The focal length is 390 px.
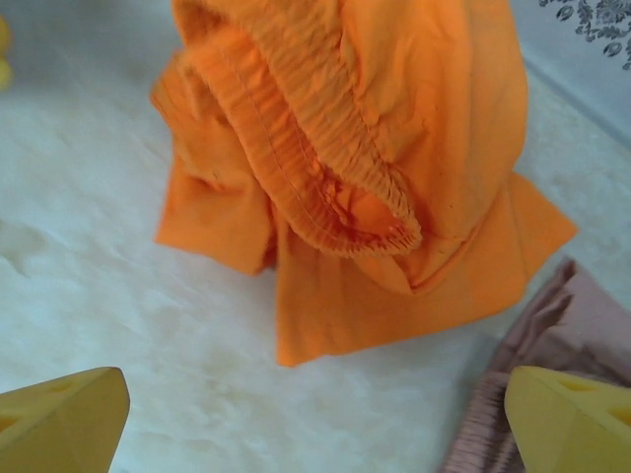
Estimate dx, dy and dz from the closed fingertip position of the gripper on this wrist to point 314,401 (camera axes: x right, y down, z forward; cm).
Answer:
(-0.2, 7.1, 16.1)

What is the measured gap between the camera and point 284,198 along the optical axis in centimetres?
20.4

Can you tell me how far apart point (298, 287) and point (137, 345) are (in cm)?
10.6

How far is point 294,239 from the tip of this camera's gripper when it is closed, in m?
0.14

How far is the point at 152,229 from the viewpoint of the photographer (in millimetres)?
262

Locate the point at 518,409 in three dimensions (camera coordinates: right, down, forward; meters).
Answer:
(0.048, 0.040, 0.090)

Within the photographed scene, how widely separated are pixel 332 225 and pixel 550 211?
216 mm

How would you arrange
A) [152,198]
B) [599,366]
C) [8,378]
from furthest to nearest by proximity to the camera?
[599,366] > [152,198] > [8,378]

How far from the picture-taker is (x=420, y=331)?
0.27 meters

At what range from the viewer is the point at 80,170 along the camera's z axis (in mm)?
262

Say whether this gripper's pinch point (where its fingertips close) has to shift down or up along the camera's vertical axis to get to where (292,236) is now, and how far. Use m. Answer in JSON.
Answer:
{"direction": "up", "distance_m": 0.037}

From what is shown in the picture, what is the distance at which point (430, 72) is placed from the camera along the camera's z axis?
22.1cm

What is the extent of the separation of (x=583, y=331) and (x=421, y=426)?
5.71 inches

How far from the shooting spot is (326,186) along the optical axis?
0.23 metres

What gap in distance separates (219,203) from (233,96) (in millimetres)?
71

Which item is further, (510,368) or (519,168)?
(519,168)

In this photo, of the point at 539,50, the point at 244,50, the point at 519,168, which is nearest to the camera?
the point at 244,50

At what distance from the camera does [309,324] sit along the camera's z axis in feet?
0.80

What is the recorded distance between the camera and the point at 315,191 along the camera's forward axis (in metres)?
0.22

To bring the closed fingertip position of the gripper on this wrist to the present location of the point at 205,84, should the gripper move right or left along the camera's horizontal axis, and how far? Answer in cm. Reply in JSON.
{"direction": "left", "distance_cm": 5.4}

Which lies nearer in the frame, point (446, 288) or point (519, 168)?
point (446, 288)

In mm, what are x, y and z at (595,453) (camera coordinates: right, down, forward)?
(49, 37, 67)

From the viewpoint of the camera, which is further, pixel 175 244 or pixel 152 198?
pixel 152 198

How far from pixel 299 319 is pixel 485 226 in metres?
0.15

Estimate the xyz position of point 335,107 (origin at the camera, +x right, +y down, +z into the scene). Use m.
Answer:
(0.010, -0.067, 0.195)

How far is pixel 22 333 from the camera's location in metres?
0.23

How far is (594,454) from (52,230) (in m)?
0.29
